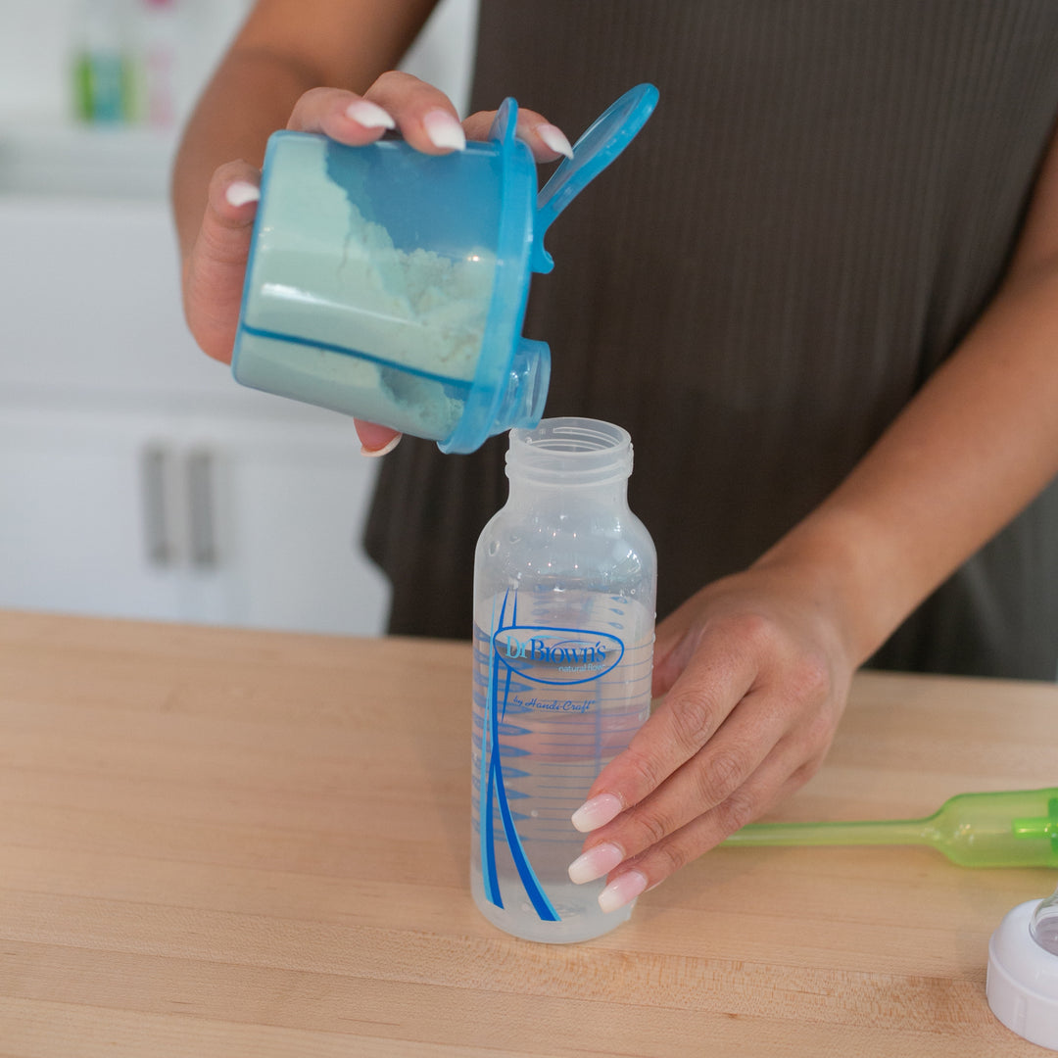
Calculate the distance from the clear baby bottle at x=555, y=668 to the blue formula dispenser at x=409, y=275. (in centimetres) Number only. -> 14.6
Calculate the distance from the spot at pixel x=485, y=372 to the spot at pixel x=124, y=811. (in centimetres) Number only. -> 26.2
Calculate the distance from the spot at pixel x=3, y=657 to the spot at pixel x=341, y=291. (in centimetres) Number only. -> 36.1
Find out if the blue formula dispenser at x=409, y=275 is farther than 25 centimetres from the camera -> yes
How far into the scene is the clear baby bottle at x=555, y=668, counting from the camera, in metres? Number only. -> 0.605
